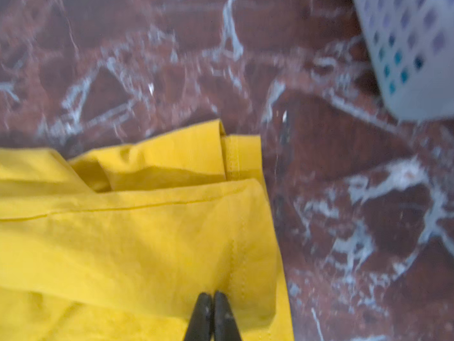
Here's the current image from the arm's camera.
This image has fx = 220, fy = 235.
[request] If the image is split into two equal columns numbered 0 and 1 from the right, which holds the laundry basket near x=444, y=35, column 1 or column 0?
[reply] column 0
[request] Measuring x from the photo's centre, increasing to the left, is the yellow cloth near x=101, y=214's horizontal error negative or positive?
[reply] positive
